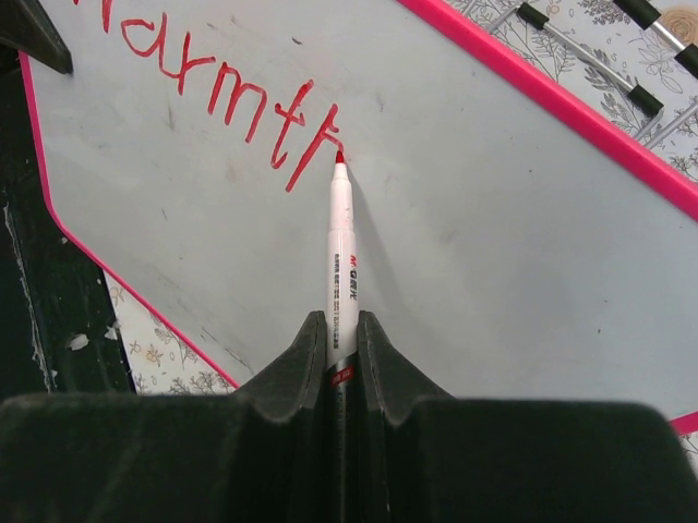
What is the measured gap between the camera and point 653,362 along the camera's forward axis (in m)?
0.131

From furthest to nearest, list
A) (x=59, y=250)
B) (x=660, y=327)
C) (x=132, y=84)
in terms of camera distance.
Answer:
(x=59, y=250), (x=132, y=84), (x=660, y=327)

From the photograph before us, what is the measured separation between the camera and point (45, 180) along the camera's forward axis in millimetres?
298

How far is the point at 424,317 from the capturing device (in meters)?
0.175

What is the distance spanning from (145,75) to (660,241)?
209 mm

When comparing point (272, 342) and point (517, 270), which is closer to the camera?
point (517, 270)

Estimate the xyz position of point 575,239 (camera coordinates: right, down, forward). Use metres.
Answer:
(0.067, -0.008, 0.126)

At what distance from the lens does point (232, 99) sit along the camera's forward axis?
6.74 inches

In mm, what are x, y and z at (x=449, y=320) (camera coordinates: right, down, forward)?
(39, 21, 168)

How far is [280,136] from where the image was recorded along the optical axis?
168 millimetres

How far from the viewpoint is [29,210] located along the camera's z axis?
1.240 ft

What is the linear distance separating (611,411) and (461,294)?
0.405ft

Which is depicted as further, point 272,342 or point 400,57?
point 272,342

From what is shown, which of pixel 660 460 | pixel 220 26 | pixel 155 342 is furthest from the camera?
pixel 155 342

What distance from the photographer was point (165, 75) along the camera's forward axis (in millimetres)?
185

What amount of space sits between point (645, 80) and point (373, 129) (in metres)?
0.323

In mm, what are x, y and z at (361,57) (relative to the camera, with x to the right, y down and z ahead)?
(4, -66, 134)

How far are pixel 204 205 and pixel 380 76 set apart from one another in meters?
0.121

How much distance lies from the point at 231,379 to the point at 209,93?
0.671ft

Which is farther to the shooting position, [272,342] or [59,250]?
[59,250]

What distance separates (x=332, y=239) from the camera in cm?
13.9

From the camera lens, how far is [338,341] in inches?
4.85
